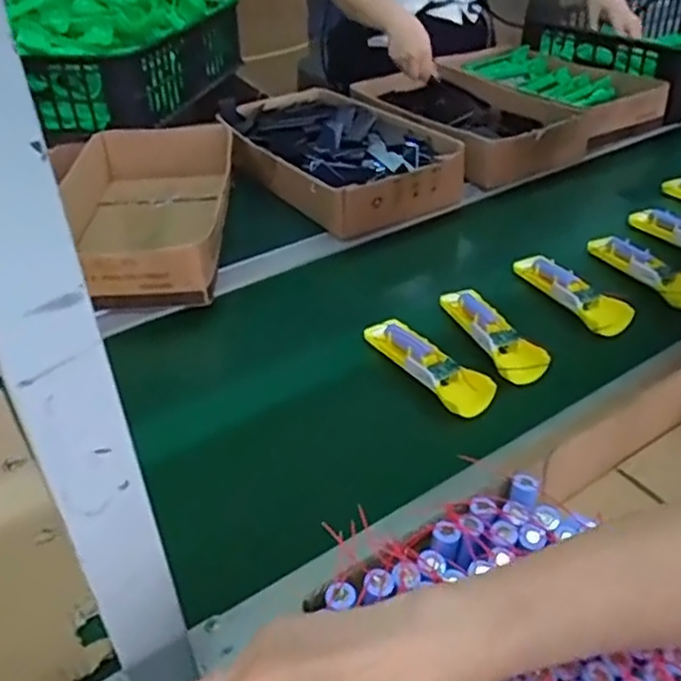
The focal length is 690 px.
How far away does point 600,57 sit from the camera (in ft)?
3.960

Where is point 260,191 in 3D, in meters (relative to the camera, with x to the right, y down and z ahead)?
(-0.125, -0.233, 1.081)

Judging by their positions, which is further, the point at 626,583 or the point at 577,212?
the point at 577,212

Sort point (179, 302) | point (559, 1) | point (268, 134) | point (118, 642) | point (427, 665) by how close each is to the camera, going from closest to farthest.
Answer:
point (427, 665) → point (118, 642) → point (179, 302) → point (268, 134) → point (559, 1)

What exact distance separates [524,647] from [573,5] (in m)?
1.302

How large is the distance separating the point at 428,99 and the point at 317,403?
0.719 m

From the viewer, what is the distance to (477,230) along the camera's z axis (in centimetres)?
105.1

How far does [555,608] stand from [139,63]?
101.1cm

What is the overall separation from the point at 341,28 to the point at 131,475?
4.237ft

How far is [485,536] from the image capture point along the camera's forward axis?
455 mm

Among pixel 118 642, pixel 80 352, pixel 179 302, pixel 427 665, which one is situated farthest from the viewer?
pixel 179 302

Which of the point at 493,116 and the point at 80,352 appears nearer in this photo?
the point at 80,352

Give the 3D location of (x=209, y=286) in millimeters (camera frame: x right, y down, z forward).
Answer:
(-153, -63, 806)

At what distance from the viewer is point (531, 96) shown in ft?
3.753

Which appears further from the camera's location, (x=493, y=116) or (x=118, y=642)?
(x=493, y=116)

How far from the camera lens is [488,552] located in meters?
0.444

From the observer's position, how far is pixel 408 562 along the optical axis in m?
0.432

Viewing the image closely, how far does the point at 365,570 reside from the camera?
17.04 inches

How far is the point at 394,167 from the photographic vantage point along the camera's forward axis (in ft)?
3.118

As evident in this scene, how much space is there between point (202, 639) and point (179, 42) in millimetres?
1031

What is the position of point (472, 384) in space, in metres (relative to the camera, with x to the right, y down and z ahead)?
(0.127, 0.042, 0.665)

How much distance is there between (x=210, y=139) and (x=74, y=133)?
0.228 metres

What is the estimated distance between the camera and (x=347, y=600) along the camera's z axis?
1.368ft
